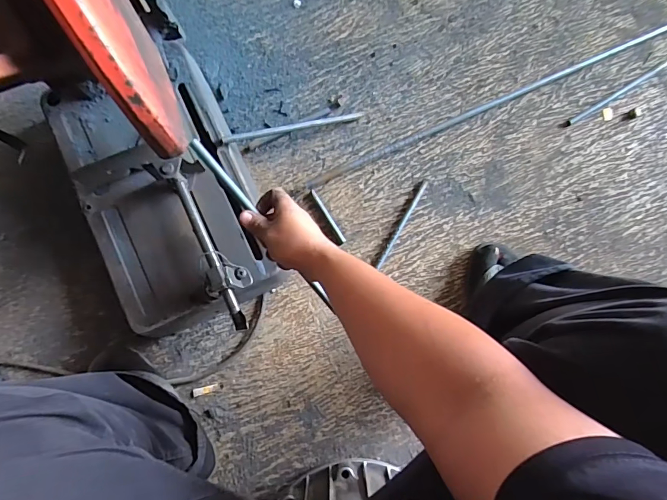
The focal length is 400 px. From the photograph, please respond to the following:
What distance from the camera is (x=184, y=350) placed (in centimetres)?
67.7

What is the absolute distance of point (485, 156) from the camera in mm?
742

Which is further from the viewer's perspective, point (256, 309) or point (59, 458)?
point (256, 309)

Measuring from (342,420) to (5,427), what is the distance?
0.471 metres

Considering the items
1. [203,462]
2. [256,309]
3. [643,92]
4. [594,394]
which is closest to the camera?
[594,394]

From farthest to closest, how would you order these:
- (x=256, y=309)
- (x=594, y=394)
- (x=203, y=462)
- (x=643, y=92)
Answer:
1. (x=643, y=92)
2. (x=256, y=309)
3. (x=203, y=462)
4. (x=594, y=394)

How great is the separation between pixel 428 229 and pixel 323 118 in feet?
0.908

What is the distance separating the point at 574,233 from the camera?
70.9cm

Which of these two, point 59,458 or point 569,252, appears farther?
point 569,252

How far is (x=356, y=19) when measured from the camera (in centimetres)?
80.2

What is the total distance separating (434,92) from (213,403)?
26.90 inches

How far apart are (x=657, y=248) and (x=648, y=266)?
0.042m

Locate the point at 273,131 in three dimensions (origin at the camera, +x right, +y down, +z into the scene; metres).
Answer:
(-0.099, -0.200, 0.709)

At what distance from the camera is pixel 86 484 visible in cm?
29.1

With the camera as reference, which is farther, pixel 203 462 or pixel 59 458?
pixel 203 462

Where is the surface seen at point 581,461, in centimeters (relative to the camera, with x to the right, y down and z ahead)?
(12.3, 10.5, 18.5)

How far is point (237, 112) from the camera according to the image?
76.4 cm

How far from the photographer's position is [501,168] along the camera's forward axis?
2.421 feet

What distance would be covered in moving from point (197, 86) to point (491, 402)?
671 mm

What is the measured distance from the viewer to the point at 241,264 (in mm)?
637

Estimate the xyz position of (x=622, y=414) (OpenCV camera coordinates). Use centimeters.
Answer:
(19.7, 11.2, 25.3)

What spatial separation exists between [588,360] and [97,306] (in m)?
0.708

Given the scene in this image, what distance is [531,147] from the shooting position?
741 mm
